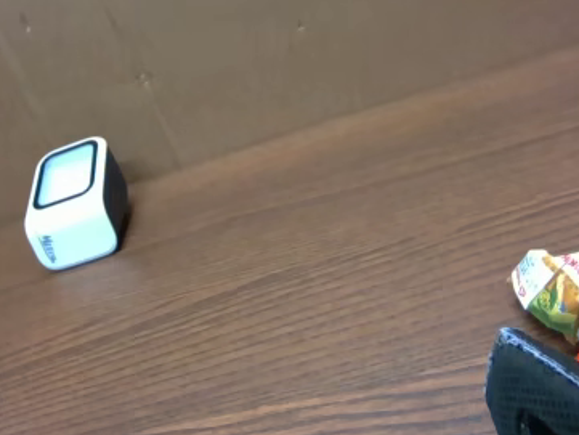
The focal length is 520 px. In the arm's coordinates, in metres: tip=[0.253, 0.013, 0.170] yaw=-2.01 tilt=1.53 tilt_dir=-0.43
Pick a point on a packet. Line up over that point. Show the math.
Packet: pixel (570, 286)
Where the gripper would land: below the image
Offset right in the image ≈ 0.120 m
Offset up in the image ≈ 0.127 m
Image right, in the arm's axes = (cos(yaw), sin(yaw)) = (cos(-2.01), sin(-2.01)) = (-0.425, -0.905)
Image up, in the arm's axes = (-sin(yaw), cos(yaw)) = (0.905, -0.425)
Move = offset right * image right + offset up * image up = 0.120 * (-0.425, -0.905) + 0.127 * (0.905, -0.425) = (0.064, -0.163) m
Goal = tip + move = (0.253, 0.013) + (0.064, -0.163) = (0.317, -0.150) m
Distance to move = sqrt(0.064^2 + (-0.163)^2) = 0.175 m
Lined up already (within 0.02 m)? 0.175 >= 0.02, so no
